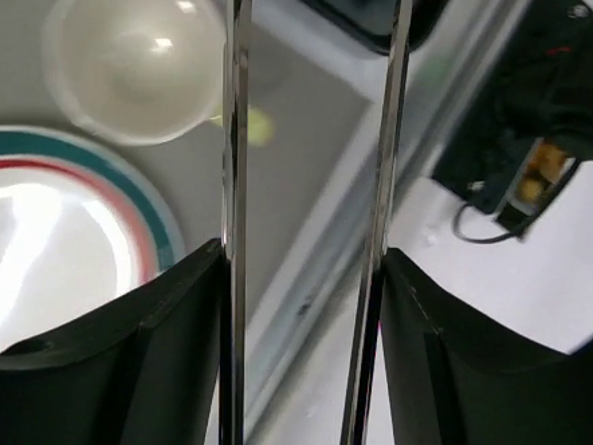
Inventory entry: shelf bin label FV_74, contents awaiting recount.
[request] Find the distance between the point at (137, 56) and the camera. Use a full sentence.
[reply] From where the picture was taken, the point at (137, 56) is about 25.6 centimetres away.
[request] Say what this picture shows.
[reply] It shows a blurry close view past two gripper fingers of a grey area holding white round dishware, with a dark device and cable on a white surface to the right.
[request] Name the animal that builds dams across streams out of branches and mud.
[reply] The beaver.
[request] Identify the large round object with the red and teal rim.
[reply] It looks like a white plate.
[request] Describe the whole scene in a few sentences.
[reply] Two dark gripper fingers with shiny metallic edges reach into the view over a blurry grey tray or bin. On the left are a round white item and a larger white disc with a red and teal rim. On the right, a dark device with a black cable sits on a white surface.
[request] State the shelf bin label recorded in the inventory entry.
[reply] The shelf bin label is FV_74.
